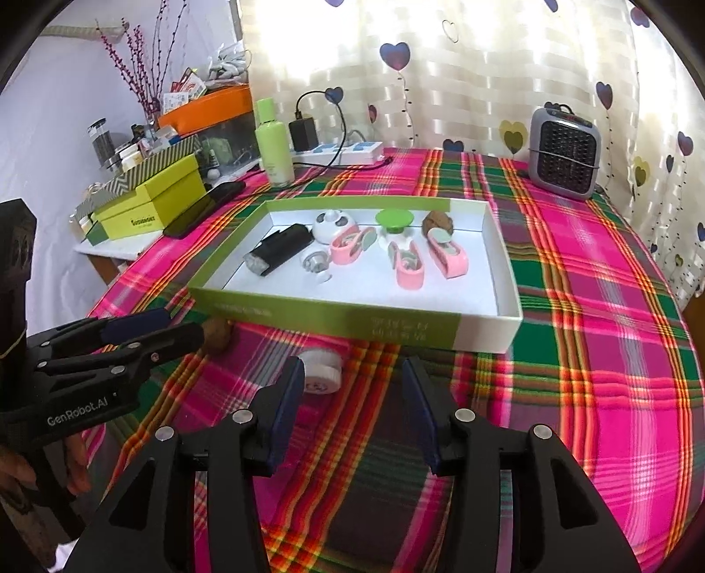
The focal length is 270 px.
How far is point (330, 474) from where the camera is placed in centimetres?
12.0

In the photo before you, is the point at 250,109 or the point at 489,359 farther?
the point at 250,109

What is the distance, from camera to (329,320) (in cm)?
16.9

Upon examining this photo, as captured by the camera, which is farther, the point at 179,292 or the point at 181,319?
the point at 179,292

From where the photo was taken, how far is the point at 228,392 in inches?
6.36

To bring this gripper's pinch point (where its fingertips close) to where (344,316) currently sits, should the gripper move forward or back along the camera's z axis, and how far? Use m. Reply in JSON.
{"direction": "forward", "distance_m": 0.033}

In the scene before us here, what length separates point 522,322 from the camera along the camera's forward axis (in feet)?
0.546

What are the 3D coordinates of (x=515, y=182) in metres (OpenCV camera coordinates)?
(0.257, -0.177, 0.338)

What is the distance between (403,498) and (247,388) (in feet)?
0.385

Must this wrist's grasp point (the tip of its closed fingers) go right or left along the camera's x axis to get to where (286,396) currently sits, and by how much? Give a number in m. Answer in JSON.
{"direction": "left", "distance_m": 0.023}

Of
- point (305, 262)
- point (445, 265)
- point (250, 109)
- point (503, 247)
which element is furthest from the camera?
point (250, 109)

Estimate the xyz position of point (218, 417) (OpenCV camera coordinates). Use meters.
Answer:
(-0.086, 0.079, 0.148)

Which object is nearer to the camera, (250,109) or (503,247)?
(503,247)

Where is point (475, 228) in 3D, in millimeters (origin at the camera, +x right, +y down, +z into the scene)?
(124, -67, 244)

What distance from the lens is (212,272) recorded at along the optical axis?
219 mm

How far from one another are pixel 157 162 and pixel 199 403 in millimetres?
467

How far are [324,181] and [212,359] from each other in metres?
0.319

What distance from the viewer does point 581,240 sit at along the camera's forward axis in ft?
0.732

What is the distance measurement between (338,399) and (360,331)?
45 mm

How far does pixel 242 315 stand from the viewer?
0.195 meters

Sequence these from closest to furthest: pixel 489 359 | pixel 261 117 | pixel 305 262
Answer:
pixel 489 359 → pixel 305 262 → pixel 261 117

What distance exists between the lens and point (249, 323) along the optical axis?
0.201m

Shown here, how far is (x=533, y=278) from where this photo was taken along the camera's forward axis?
0.194 metres

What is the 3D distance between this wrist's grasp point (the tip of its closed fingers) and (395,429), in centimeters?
4.3

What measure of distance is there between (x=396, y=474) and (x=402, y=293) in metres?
0.128

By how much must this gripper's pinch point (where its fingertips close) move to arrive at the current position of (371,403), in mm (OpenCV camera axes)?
(11, 25, 18)

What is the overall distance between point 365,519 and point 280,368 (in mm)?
108
